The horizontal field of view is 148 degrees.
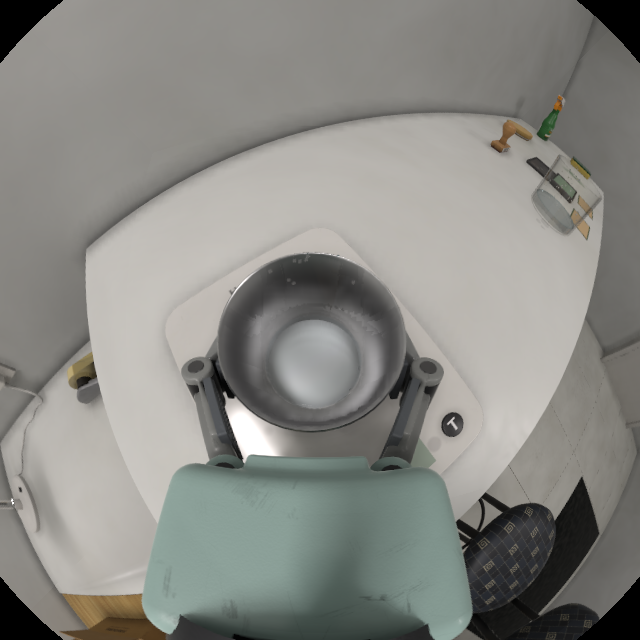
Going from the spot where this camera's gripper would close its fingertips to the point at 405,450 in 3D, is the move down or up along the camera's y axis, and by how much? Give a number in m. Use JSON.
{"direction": "down", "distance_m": 0.034}

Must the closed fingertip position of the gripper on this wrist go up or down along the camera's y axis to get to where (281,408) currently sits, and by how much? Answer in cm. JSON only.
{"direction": "down", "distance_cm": 3.3}

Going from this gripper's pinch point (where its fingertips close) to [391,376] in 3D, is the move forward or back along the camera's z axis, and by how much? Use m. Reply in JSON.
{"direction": "back", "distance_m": 0.040}

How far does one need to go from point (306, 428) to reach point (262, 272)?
72 millimetres

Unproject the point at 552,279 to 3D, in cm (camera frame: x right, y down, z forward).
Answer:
(30.5, -5.3, 21.9)

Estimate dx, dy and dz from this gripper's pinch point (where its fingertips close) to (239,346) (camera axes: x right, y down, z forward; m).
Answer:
(-0.035, 0.003, -0.020)

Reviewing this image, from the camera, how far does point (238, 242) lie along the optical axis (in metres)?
0.23

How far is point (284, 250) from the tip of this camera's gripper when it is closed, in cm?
9.7

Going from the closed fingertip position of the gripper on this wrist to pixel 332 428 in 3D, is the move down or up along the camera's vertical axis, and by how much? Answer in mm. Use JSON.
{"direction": "down", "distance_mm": 30}

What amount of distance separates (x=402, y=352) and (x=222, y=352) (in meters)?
0.07

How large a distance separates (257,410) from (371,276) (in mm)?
76

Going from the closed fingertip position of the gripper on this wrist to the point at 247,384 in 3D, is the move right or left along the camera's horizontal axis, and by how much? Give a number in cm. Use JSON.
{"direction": "left", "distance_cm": 2.9}

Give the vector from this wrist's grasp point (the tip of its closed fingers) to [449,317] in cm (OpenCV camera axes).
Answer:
(11.8, -1.2, 6.1)

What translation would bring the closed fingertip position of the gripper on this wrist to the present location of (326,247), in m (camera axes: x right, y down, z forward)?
(0.009, -0.071, 0.065)

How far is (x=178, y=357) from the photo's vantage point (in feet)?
0.54

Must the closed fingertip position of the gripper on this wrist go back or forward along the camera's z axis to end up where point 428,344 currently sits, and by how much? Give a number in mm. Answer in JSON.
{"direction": "forward", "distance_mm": 33}

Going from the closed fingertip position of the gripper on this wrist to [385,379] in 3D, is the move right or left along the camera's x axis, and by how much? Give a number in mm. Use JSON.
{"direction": "right", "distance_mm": 32}

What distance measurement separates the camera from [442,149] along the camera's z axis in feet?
1.04

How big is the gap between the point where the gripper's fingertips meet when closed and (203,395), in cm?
6.8

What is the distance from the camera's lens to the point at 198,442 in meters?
0.16
